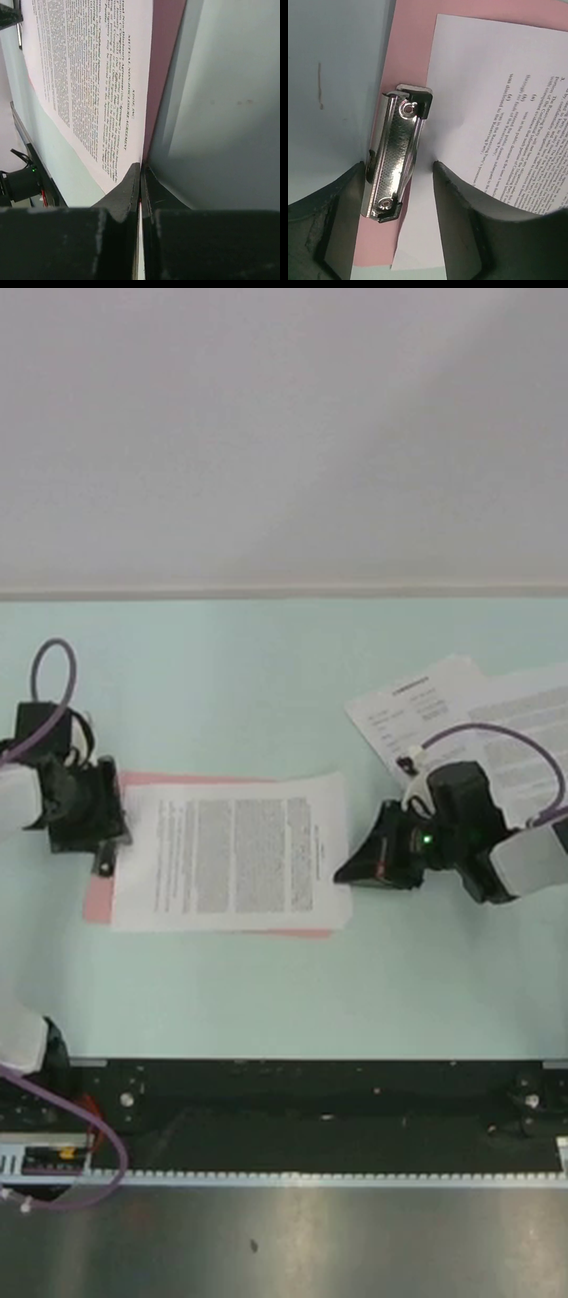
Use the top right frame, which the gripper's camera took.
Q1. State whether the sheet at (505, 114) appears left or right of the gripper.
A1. Right

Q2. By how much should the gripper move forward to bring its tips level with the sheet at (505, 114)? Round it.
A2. 3cm

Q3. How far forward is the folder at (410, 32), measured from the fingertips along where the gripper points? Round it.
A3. 4cm

